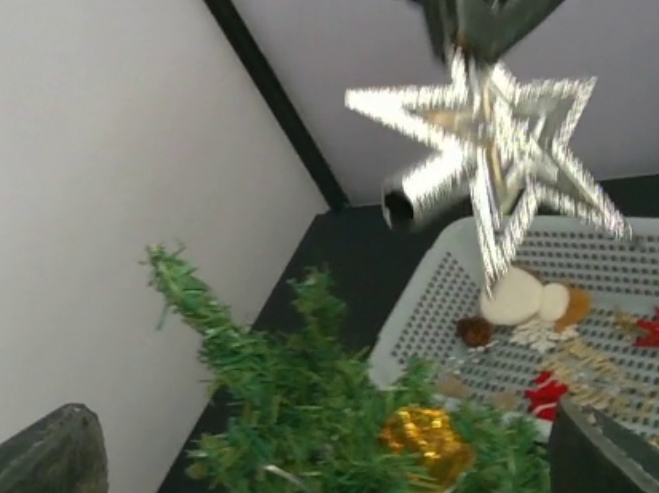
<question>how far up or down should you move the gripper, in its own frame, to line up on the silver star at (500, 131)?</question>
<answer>It's 2.1 cm up.</answer>
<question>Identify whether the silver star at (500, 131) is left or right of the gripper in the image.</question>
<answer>Right for the silver star at (500, 131).</answer>
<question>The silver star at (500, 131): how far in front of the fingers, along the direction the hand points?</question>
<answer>Around 9.1 cm to go.</answer>
